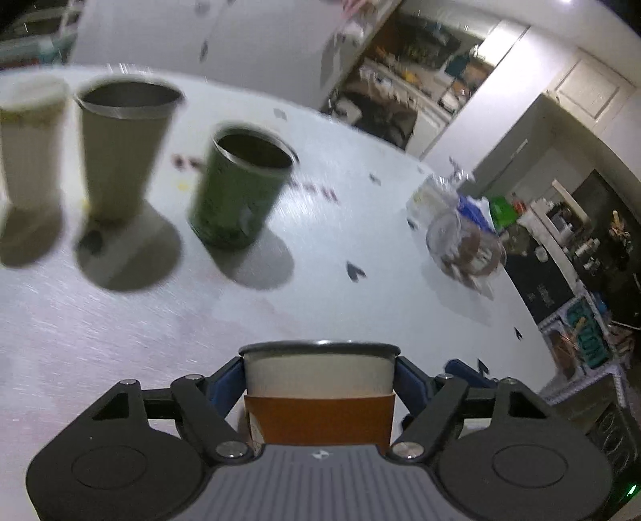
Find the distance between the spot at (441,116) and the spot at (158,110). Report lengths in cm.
Estimated: 223.9 centimetres.
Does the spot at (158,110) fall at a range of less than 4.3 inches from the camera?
no
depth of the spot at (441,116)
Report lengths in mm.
Maybe 1772 millimetres.
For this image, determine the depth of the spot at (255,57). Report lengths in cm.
Looks like 86.1 centimetres.
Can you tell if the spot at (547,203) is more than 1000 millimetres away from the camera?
yes
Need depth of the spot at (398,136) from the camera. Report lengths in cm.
Approximately 129.1 centimetres.
